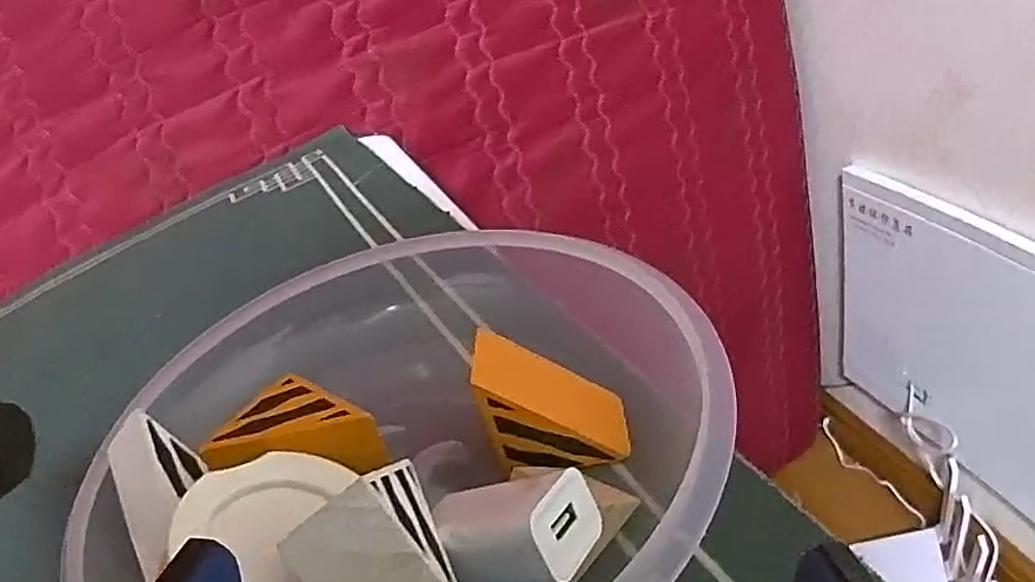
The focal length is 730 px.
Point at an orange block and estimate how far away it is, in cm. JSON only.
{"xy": [546, 414], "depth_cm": 22.1}
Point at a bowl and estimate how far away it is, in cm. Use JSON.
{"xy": [383, 323], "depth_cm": 31.1}
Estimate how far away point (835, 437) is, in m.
1.068
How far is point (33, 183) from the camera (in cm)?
52.6
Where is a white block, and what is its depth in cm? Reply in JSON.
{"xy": [533, 530], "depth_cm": 16.6}
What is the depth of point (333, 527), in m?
0.164
